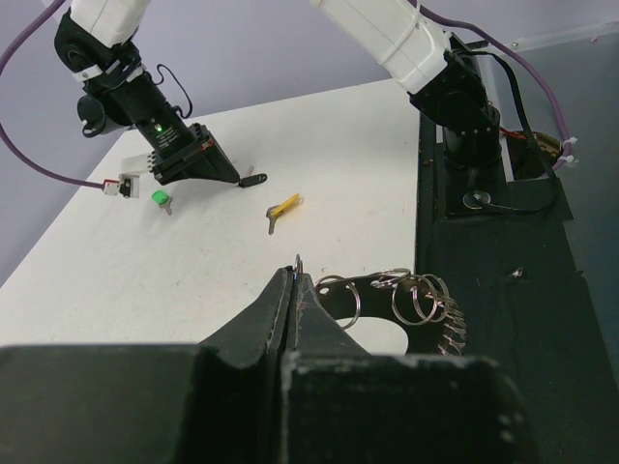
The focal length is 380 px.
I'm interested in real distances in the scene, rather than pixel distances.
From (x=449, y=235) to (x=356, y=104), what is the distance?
1.106 ft

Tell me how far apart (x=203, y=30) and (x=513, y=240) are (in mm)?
675

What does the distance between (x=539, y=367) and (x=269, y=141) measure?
0.529 meters

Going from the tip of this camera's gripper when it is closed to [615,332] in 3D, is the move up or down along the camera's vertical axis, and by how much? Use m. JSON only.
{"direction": "down", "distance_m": 0.064}

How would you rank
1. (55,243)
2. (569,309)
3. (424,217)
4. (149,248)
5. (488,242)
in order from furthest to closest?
1. (55,243)
2. (149,248)
3. (424,217)
4. (488,242)
5. (569,309)

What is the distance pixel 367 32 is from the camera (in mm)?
372

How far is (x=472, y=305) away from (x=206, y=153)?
39.8 cm

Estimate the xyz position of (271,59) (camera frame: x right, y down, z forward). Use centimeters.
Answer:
(-7.2, -35.3, 75.4)

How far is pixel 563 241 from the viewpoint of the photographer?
15.09 inches

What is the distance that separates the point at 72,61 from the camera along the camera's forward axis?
1.399ft

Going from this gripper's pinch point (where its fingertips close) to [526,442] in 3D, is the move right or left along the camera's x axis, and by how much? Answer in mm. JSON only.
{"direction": "right", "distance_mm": 22}

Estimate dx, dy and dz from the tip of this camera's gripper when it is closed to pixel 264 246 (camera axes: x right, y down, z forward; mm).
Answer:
(-53, -3, 366)

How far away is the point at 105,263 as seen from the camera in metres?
0.603

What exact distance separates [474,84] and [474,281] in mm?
204

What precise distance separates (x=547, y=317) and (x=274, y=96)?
0.673m

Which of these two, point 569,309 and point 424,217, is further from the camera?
point 424,217

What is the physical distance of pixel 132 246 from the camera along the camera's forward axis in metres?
0.610

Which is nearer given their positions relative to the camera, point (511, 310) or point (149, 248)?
point (511, 310)

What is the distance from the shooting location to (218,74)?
805 mm

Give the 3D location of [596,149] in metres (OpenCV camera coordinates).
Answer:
(0.344, -0.104, 0.447)

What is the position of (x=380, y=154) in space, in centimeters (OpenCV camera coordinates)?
(10.8, -12.2, 56.3)

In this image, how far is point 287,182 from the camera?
1.928ft

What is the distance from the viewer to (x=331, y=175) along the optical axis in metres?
0.567

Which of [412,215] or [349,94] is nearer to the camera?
[412,215]

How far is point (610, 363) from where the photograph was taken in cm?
30.4

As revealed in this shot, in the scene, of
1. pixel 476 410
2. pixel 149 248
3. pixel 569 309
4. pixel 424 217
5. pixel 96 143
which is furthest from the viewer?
pixel 96 143

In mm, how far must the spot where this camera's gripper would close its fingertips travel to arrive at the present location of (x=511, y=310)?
291
